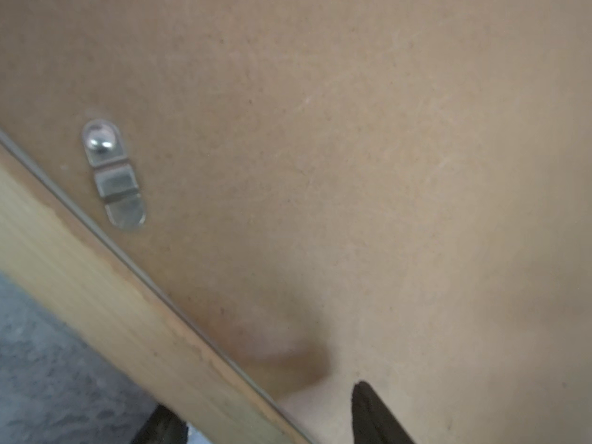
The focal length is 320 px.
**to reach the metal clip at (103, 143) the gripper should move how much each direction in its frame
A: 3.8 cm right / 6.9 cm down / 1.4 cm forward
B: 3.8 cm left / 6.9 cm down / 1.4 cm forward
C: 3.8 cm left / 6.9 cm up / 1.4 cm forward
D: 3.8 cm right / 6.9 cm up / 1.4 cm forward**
C

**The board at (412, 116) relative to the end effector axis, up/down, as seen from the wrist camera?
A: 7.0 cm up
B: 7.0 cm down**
A

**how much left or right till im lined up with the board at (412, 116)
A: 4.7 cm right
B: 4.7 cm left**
A

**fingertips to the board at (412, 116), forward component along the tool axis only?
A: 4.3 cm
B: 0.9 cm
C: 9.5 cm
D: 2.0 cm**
A

